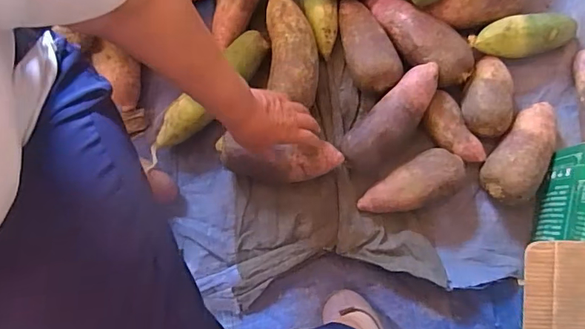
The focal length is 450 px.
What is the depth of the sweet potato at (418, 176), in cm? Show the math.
Edges: (360, 210), (462, 159)
True span ≈ 16.6 cm
Span in pixels = √((462 - 360)² + (210 - 159)²) = 114 px
Depth = focal length × true span / span in pixels = 450 × 16.6 / 114 = 65.5 cm
